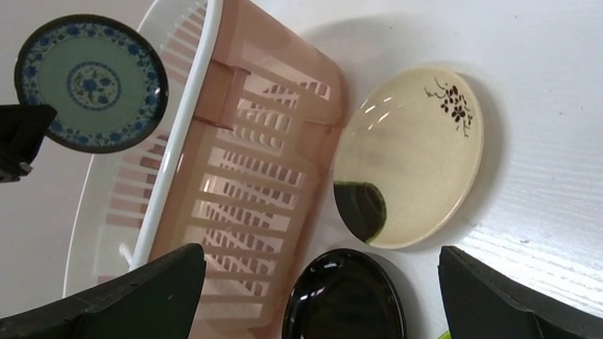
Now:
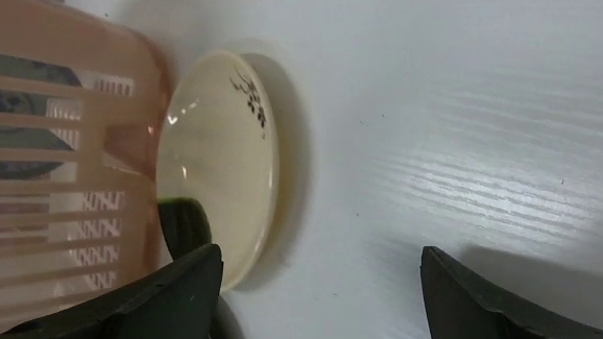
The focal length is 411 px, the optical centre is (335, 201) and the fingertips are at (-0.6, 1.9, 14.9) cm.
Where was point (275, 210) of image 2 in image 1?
[471, 186]
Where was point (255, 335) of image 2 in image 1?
[427, 285]
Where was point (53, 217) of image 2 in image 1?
[242, 181]
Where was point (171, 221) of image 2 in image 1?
[345, 198]
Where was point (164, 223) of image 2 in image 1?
[338, 199]
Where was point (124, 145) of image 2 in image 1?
[306, 139]
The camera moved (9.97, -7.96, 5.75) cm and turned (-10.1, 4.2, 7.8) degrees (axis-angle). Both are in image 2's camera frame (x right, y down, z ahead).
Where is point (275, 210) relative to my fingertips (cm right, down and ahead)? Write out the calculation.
Match in image 1: (471, 186)
Lens distortion: small
Without the rotation = (471, 186) rotated by (10.1, -4.2, -7.8) degrees = (433, 97)
Disparity in x = 433 − 275 = 158 px
Pixels from centre = 433 − 335 = 98 px
Depth = (focal length × move right − pixels from centre × move ahead) ÷ disparity = (411 × 9.97 − 98 × 5.75) ÷ 158 = (4097.67 − 563.5) ÷ 158 = 3534.17 ÷ 158 = 22.4 cm
Right of the camera = (x − centre x) × depth ÷ focal length = (275 − 335) × 22.4 ÷ 411 = -3.3 cm
Down from the camera = (y − centre y) × depth ÷ focal length = (210 − 201) × 22.4 ÷ 411 = 0.5 cm
From the fingertips = (right, down, depth) − fingertips = (-3.3, 0.5, 22.4) − (-0.6, 1.9, 14.9) = (-2.7, -1.4, 7.5) cm
Between the fingers? no
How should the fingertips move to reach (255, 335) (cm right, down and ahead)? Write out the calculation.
Match in image 1: (427, 285)
Lens distortion: small
Without the rotation = (427, 285) rotated by (10.1, -4.2, -7.8) degrees = (400, 200)
Disparity in x = 400 − 255 = 145 px
Pixels from centre = 400 − 335 = 65 px
Depth = (focal length × move right − pixels from centre × move ahead) ÷ disparity = (411 × 9.97 − 65 × 5.75) ÷ 145 = (4097.67 − 373.75) ÷ 145 = 3723.92 ÷ 145 = 25.7 cm
Right of the camera = (x − centre x) × depth ÷ focal length = (255 − 335) × 25.7 ÷ 411 = -5.0 cm
Down from the camera = (y − centre y) × depth ÷ focal length = (335 − 201) × 25.7 ÷ 411 = 8.4 cm
From the fingertips = (right, down, depth) − fingertips = (-5.0, 8.4, 25.7) − (-0.6, 1.9, 14.9) = (-4.4, 6.5, 10.8) cm
Between the fingers? no
